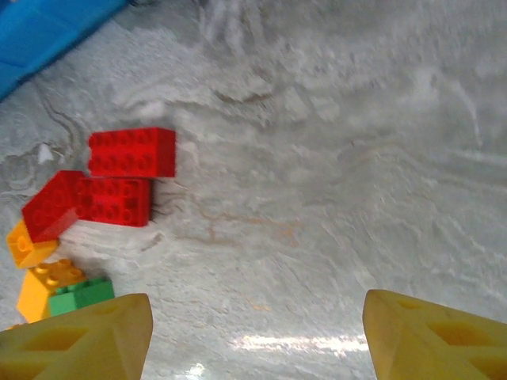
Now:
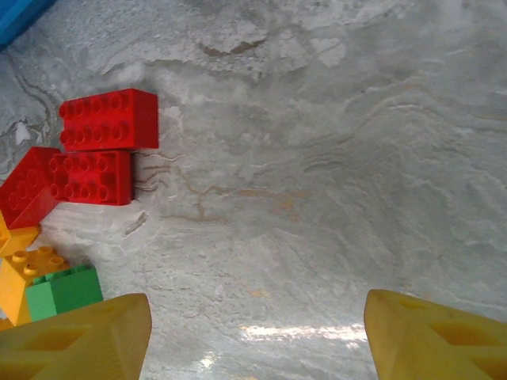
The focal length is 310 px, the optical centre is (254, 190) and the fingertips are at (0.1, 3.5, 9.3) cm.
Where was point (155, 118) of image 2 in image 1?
[173, 150]
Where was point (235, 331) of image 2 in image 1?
[239, 340]
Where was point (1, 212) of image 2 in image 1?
[26, 227]
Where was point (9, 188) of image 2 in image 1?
[35, 205]
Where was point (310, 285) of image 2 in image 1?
[305, 301]
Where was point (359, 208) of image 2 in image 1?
[347, 239]
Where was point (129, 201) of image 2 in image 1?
[147, 222]
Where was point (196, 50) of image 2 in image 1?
[212, 96]
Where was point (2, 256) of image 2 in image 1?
[26, 268]
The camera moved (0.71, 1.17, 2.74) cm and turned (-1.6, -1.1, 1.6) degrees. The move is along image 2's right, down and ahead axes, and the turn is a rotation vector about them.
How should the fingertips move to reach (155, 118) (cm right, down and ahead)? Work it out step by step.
In image 1: (173, 150)
Lens distortion: small
Without the rotation = (173, 150) rotated by (1.6, 1.1, -1.6) degrees = (178, 144)
Parallax in y = 144 − 118 = 26 px
Pixels from centre = 144 − 190 = -46 px
Depth = (focal length × move down − pixels from centre × move ahead) ÷ parallax = (310 × 1.17 − (-46) × 2.74) ÷ 26 = (362.7 − (-126.04)) ÷ 26 = 488.74 ÷ 26 = 18.8 cm
Right of the camera = (x − centre x) × depth ÷ focal length = (155 − 254) × 18.8 ÷ 310 = -6.0 cm
Down from the camera = (y − centre y) × depth ÷ focal length = (118 − 190) × 18.8 ÷ 310 = -4.4 cm
From the fingertips = (right, down, depth) − fingertips = (-6.0, -4.4, 18.8) − (0.1, 3.5, 9.3) = (-6.1, -7.9, 9.5) cm
If I closed now, would that point be between the fingertips? no
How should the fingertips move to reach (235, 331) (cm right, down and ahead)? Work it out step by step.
In image 1: (239, 340)
Lens distortion: small
Without the rotation = (239, 340) rotated by (1.6, 1.1, -1.6) degrees = (249, 330)
Parallax in x = 249 − 235 = 14 px
Pixels from centre = 249 − 254 = -5 px
Depth = (focal length × move right − pixels from centre × move ahead) ÷ parallax = (310 × 0.71 − (-5) × 2.74) ÷ 14 = (220.1 − (-13.7)) ÷ 14 = 233.8 ÷ 14 = 16.7 cm
Right of the camera = (x − centre x) × depth ÷ focal length = (235 − 254) × 16.7 ÷ 310 = -1.0 cm
Down from the camera = (y − centre y) × depth ÷ focal length = (331 − 190) × 16.7 ÷ 310 = 7.6 cm
From the fingertips = (right, down, depth) − fingertips = (-1.0, 7.6, 16.7) − (0.1, 3.5, 9.3) = (-1.1, 4.1, 7.4) cm
If I closed now, would that point be between the fingertips? no
